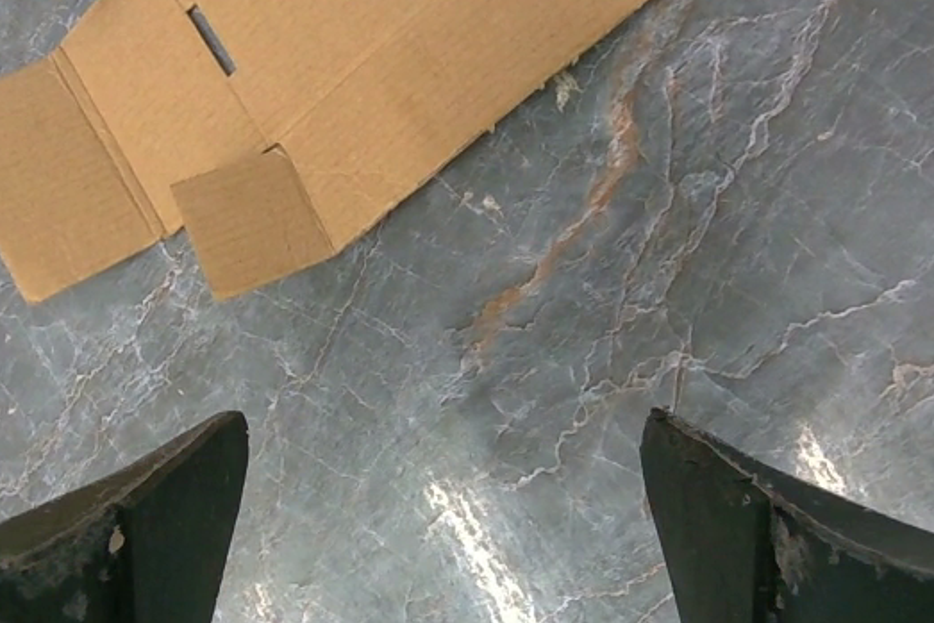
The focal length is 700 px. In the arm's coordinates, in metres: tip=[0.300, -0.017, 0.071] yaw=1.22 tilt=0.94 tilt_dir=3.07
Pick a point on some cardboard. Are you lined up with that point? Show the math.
Cardboard: pixel (274, 75)
Spot straight below the gripper: (514, 407)
Gap right in the image: about -0.077 m
Gap up in the image: about 0.107 m
Image right, in the arm's axes = (cos(yaw), sin(yaw)) = (cos(1.22), sin(1.22)) = (0.344, 0.939)
Image up, in the arm's axes = (-sin(yaw), cos(yaw)) = (-0.939, 0.344)
Move = gap right * image right + gap up * image up = -0.077 * (0.344, 0.939) + 0.107 * (-0.939, 0.344) = (-0.127, -0.035) m
Target = tip + move = (0.300, -0.017) + (-0.127, -0.035) = (0.173, -0.052) m
Distance to move = sqrt((-0.127)^2 + (-0.035)^2) = 0.132 m
Lined up (within 0.02 m)? 0.132 >= 0.02, so no
